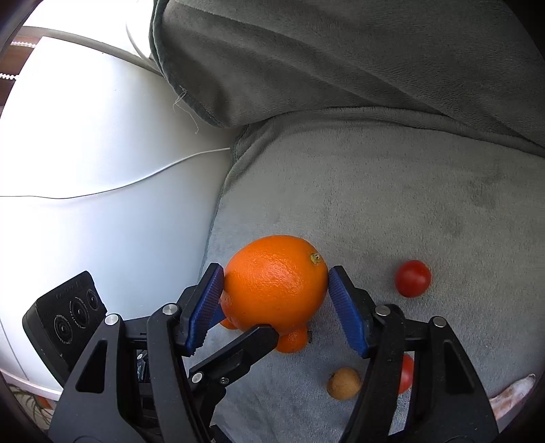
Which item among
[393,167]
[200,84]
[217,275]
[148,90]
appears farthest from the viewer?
[148,90]

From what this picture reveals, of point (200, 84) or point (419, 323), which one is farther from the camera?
point (200, 84)

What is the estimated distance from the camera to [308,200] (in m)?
0.19

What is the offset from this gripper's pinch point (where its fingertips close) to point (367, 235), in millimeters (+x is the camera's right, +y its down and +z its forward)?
(70, -21, 20)

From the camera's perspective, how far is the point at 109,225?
7.97 inches

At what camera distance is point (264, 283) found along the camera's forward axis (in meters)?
0.10

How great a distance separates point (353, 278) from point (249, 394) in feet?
0.61

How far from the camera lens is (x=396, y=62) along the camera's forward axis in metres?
0.08

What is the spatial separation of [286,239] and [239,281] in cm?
3.7

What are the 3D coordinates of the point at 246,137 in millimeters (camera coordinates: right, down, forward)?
(-38, -109, 276)

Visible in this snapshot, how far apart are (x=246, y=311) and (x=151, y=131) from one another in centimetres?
24.5

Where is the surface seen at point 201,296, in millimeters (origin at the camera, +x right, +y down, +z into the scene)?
(-33, 37, 87)

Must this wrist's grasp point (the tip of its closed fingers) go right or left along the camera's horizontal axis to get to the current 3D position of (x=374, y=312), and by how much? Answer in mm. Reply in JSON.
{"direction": "right", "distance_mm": 40}

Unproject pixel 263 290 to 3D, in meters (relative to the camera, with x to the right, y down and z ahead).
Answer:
(-0.005, 0.039, 0.104)

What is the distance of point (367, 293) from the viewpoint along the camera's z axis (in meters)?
0.09

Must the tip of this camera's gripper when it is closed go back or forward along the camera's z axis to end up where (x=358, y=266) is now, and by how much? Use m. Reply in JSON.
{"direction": "forward", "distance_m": 0.019}

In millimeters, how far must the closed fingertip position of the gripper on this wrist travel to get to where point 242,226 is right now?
133

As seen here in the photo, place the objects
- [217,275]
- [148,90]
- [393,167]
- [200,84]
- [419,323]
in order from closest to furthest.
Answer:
[419,323], [217,275], [393,167], [200,84], [148,90]

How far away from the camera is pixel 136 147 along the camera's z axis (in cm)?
21.4

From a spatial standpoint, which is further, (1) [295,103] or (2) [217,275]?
(1) [295,103]

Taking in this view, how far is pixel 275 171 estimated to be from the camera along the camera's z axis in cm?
23.3

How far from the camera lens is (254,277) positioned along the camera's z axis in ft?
0.35

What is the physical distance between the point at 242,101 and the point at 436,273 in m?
0.23

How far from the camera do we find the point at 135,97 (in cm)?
19.0

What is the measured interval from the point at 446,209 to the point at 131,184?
321 millimetres

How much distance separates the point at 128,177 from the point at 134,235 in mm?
76
